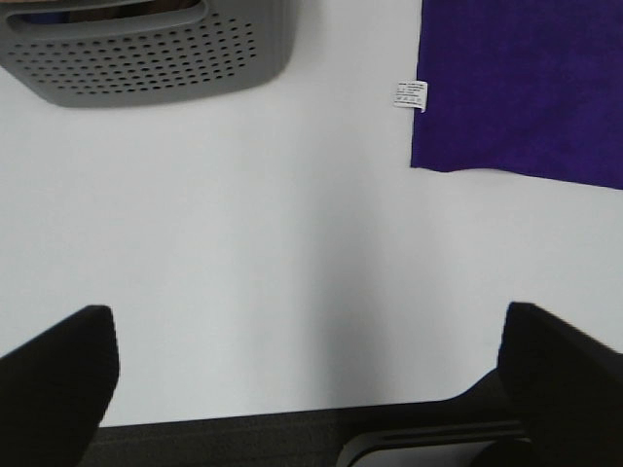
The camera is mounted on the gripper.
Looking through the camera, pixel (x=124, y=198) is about 40.7 cm away.
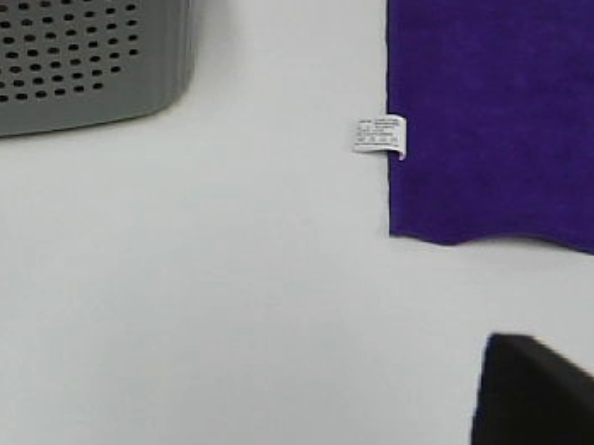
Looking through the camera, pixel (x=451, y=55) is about 54.1 cm away.
